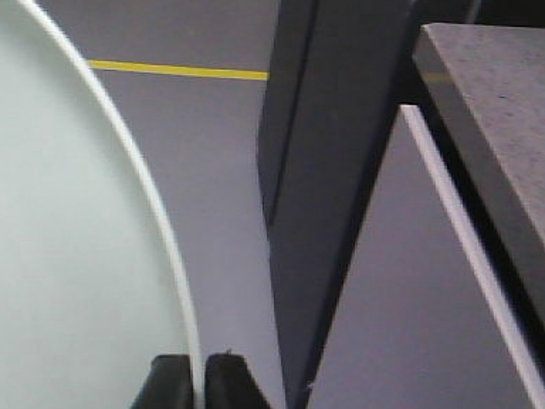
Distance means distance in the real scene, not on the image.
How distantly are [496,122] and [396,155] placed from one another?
166 mm

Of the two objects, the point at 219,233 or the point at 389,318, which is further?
the point at 219,233

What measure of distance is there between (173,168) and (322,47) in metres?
0.801

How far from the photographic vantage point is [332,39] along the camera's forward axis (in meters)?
1.135

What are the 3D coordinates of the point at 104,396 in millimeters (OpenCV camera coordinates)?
(-33, 37, 132)

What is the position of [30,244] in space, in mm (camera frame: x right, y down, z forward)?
(-48, 8, 135)

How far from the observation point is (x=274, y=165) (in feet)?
5.318

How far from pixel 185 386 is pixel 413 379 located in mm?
594

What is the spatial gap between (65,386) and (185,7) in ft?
9.047

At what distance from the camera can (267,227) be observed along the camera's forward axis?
1.719m

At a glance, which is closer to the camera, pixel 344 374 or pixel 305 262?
pixel 344 374

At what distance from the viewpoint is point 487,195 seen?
557mm

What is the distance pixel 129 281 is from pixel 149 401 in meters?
0.039

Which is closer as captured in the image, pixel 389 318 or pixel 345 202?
pixel 389 318

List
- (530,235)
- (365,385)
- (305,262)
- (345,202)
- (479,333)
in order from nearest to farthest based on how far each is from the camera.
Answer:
(530,235)
(479,333)
(365,385)
(345,202)
(305,262)

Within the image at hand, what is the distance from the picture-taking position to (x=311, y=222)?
3.893ft

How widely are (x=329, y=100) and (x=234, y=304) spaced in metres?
0.587

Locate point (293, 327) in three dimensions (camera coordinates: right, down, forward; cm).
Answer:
(3.8, 22.9, 130.3)

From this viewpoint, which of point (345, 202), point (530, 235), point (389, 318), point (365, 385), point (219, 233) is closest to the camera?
point (530, 235)

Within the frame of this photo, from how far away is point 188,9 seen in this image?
2.745 metres

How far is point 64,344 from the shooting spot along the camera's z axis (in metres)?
0.134

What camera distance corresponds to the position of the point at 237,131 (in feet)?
6.848

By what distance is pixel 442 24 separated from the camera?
720 mm
